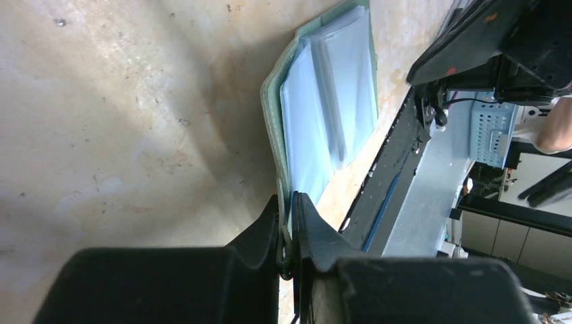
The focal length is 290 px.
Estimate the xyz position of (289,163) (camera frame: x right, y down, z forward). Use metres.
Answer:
(-0.001, 0.000, 0.136)

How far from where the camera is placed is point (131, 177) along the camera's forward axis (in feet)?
0.356

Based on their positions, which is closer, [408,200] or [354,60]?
[354,60]

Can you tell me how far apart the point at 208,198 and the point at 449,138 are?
54.7 centimetres

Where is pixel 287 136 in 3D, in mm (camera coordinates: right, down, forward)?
(-1, -12, 130)

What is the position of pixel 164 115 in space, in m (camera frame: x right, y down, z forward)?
(-0.050, -0.018, 0.114)

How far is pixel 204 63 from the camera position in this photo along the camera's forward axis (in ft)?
0.405

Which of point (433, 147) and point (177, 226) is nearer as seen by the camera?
point (177, 226)

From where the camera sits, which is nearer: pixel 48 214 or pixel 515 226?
pixel 48 214

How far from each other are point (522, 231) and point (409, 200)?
4372 mm

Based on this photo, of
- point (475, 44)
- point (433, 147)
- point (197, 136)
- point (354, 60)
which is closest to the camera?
point (197, 136)

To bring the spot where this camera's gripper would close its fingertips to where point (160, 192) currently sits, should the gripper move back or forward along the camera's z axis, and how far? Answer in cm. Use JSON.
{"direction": "back", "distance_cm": 3.0}

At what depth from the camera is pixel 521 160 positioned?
4.757 m

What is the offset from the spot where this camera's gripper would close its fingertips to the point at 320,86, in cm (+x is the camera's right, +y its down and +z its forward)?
(1.7, -6.3, 2.1)

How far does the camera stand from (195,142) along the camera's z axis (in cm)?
12.8

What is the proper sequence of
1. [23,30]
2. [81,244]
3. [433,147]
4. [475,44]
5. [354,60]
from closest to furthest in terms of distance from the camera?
[23,30], [81,244], [475,44], [354,60], [433,147]

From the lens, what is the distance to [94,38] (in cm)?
9.1

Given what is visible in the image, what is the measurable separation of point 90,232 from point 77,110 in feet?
0.138

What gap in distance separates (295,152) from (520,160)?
5983mm

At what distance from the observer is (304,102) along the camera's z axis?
15.4 centimetres

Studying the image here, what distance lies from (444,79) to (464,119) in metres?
0.316

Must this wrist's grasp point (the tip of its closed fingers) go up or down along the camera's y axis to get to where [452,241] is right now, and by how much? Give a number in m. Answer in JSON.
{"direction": "down", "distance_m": 0.204}

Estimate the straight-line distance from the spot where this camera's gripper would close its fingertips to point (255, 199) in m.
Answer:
0.026

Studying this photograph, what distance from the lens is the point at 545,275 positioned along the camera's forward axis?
3.637m

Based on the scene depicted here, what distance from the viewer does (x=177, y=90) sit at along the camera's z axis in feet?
0.381

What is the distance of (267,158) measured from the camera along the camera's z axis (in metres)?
0.167

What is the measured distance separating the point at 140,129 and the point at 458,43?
5.94 inches
